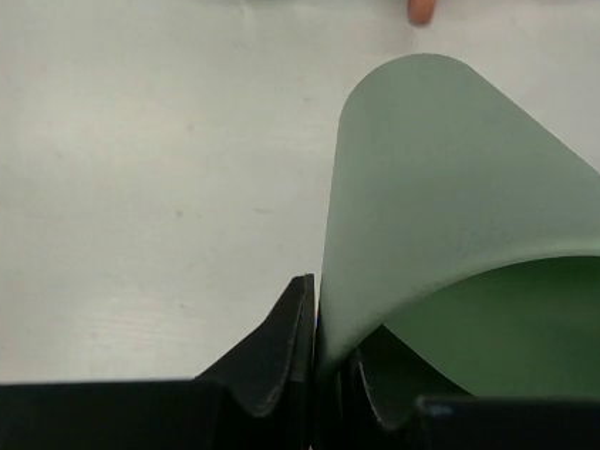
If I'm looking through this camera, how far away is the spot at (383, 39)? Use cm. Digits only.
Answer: 40.4
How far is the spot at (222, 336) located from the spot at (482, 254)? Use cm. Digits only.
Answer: 36.0
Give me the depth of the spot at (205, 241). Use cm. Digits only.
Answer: 42.3
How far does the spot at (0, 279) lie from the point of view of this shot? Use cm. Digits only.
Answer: 43.8
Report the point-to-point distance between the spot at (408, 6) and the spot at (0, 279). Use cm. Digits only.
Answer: 35.8
